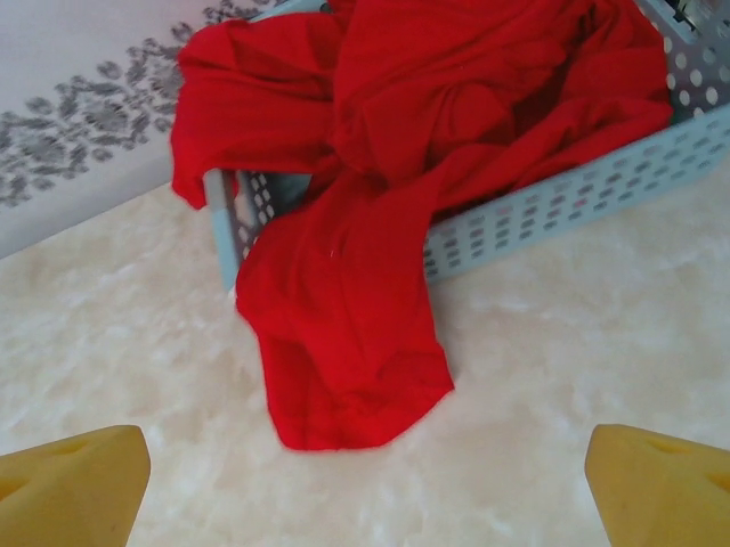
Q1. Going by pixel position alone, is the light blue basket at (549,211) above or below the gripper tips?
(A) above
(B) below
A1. (A)

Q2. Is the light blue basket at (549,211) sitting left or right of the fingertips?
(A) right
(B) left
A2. (A)

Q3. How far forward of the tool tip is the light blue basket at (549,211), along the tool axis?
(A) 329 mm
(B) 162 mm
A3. (B)

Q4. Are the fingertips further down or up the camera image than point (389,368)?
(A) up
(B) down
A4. (B)

